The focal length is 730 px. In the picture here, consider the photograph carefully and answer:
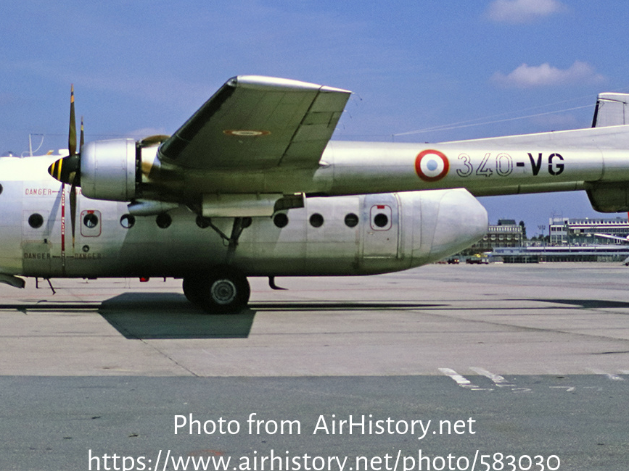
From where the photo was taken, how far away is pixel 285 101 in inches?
498

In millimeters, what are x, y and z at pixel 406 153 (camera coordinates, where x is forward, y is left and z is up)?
(18552, -2353, 2103)

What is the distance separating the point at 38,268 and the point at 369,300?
10.8 meters

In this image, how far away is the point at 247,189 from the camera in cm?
1755

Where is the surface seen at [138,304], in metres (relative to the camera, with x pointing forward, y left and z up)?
(22.28, 5.35, -2.10)

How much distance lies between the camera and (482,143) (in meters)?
19.4

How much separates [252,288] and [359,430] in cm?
2905

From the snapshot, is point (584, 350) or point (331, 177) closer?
point (584, 350)

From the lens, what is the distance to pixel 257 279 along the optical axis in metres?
47.6

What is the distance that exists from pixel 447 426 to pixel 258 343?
676 centimetres

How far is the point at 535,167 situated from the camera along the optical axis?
19.1 metres

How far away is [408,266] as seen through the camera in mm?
20522

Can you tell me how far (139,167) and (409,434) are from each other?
1158 cm

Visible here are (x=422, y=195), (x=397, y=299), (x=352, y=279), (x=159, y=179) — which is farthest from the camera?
(x=352, y=279)

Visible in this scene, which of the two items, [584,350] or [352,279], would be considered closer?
[584,350]

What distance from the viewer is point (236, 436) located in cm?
645

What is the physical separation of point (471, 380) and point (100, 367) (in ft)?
16.9

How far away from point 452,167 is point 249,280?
28.1 m

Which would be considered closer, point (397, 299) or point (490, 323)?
point (490, 323)

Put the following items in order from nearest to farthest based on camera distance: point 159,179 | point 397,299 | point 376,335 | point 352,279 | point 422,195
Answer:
1. point 376,335
2. point 159,179
3. point 422,195
4. point 397,299
5. point 352,279

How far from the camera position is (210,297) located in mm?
18452

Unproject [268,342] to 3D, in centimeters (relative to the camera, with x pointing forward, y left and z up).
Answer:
(1329, 83, -194)

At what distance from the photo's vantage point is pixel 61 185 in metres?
19.4
